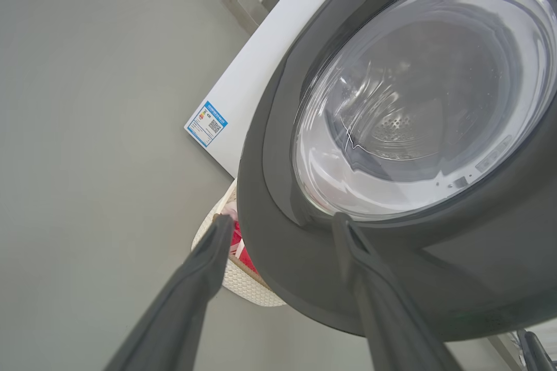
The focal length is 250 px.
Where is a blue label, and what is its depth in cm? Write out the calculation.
Position in the image: (206, 123)
Edge pixels: (196, 115), (218, 134)
Apparent span = sqrt((218 - 196)^2 + (134 - 115)^2) = 29 px
True span: about 7.4 cm
Depth = focal length * true span / apparent span = 250 * 7.4 / 29 = 63.8 cm
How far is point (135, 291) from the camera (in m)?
0.44
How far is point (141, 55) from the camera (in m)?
0.71
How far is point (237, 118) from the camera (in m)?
0.60
